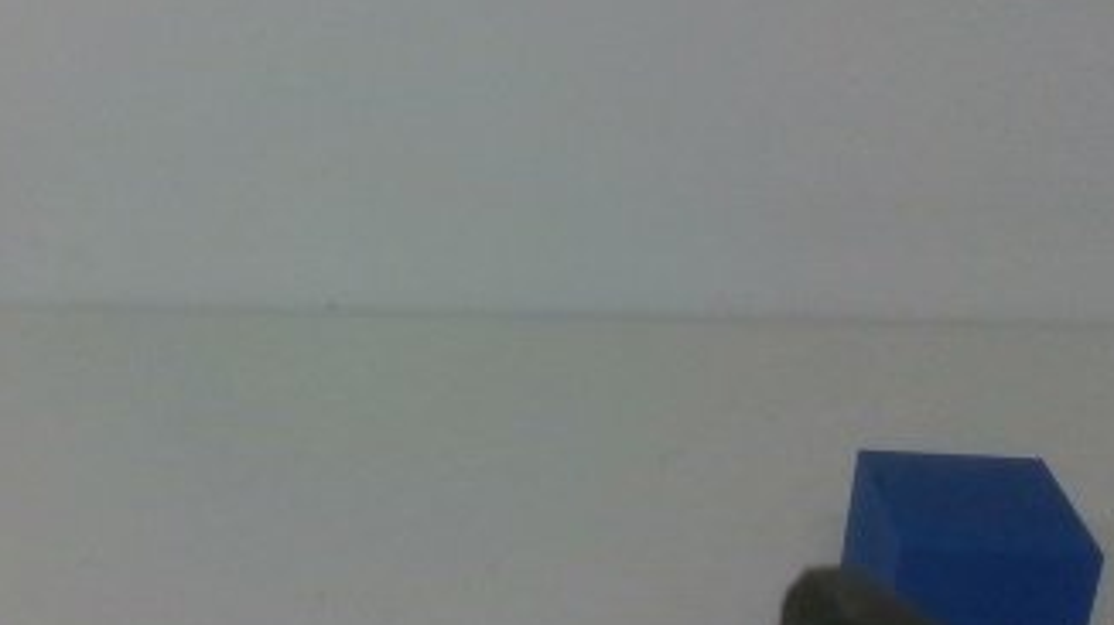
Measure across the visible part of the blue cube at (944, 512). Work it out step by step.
Real size ≈ 6.8 cm
Edge pixels: (863, 457), (1088, 612)
Apparent size = √((1088 - 863)² + (612 - 457)²) = 273 px
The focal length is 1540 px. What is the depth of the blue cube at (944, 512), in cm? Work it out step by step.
Depth = focal length × real size / apparent size = 1540 × 6.8 / 273 = 38.4 cm
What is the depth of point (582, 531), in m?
0.51
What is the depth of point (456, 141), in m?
0.64
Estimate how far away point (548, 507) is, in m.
0.52
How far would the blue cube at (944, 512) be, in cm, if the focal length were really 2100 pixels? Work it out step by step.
Depth = focal length × real size / apparent size = 2100 × 6.8 / 273 = 52.3 cm
